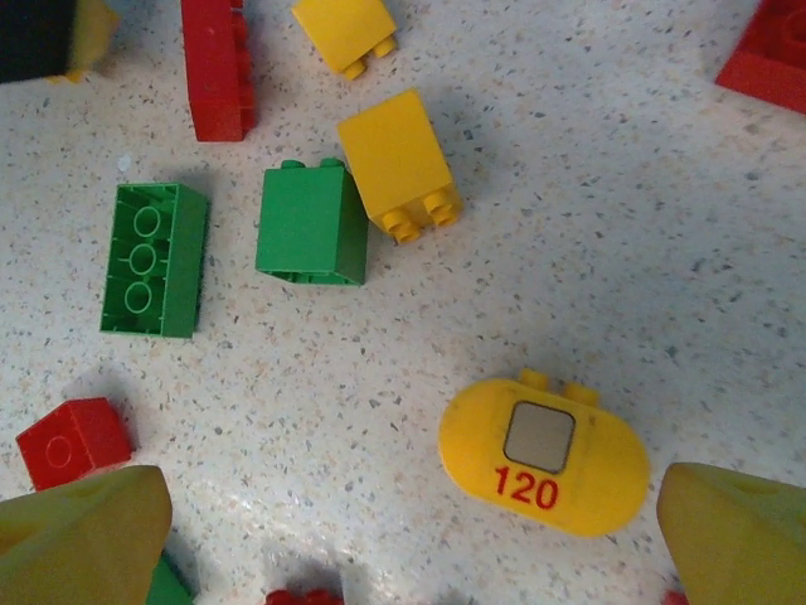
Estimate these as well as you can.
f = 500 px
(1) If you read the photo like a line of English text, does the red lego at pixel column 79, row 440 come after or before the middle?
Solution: before
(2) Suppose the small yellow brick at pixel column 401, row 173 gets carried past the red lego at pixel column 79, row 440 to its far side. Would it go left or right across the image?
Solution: left
